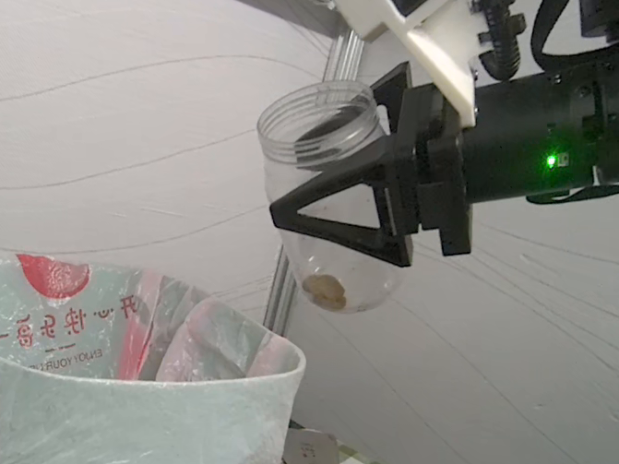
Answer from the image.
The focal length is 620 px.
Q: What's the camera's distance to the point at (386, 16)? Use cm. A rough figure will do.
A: 30 cm
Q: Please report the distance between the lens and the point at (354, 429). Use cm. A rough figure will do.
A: 97 cm
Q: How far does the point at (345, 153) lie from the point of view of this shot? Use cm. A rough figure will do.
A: 34 cm
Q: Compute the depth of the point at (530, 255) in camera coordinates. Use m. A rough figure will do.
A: 0.85 m
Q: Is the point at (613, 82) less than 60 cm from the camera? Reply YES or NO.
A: YES
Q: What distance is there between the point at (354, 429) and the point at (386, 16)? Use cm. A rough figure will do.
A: 76 cm
